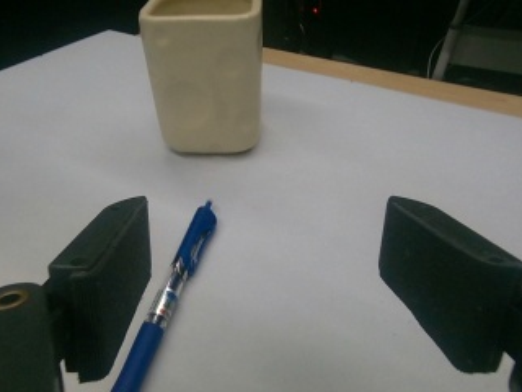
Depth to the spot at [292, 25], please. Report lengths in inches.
Maybe 68.5 inches.
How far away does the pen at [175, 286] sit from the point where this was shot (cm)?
Roughly 18.8 centimetres from the viewpoint.
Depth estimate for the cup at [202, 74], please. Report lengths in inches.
Around 9.4 inches.
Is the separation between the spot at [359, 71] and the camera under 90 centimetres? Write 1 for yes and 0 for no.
1
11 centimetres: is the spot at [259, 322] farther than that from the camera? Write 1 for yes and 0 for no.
1
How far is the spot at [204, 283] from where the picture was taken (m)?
Roughly 0.197 metres.
